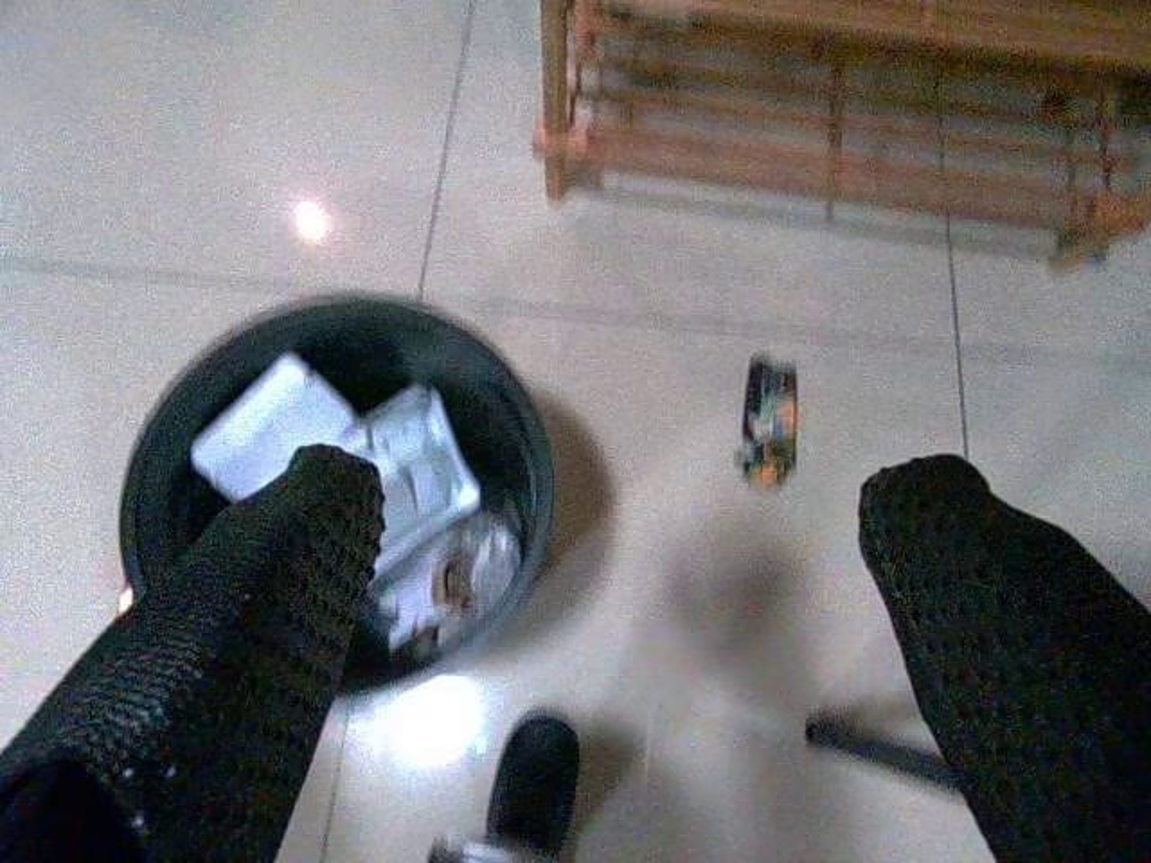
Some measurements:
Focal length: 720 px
1. Is the width of the small dark wrapper located at 768,419 above 81 millimeters?
No
